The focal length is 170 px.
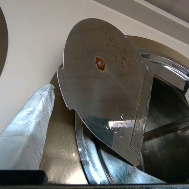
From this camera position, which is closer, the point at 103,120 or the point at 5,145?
the point at 5,145

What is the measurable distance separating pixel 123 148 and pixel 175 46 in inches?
8.60

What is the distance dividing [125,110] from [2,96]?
0.372 feet

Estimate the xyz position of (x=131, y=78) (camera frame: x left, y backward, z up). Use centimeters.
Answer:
(-4.2, -18.8, 1.8)

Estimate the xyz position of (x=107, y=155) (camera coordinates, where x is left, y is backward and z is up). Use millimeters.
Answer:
(-12, -151, -55)

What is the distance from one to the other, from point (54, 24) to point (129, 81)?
11.7 cm

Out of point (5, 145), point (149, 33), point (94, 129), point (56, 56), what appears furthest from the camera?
point (149, 33)

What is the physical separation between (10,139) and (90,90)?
8.1 cm

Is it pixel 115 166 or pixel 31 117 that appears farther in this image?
pixel 115 166

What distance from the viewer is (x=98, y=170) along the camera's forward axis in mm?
142

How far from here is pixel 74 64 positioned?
0.140 meters

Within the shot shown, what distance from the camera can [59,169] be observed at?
0.136m

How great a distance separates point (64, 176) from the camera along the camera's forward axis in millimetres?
135

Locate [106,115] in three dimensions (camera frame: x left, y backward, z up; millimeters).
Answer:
(-11, -151, -19)

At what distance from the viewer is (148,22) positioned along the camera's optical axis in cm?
27.3

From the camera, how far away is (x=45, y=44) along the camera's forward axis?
0.636 feet

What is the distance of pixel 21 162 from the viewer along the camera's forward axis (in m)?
0.070

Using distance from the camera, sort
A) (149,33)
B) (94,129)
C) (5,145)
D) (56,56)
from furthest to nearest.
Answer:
(149,33)
(56,56)
(94,129)
(5,145)

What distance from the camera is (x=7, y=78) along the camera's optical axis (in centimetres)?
16.0

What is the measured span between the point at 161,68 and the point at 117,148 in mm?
146

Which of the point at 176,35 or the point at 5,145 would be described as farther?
the point at 176,35

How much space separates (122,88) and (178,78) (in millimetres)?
116

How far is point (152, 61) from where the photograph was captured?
23.5 centimetres
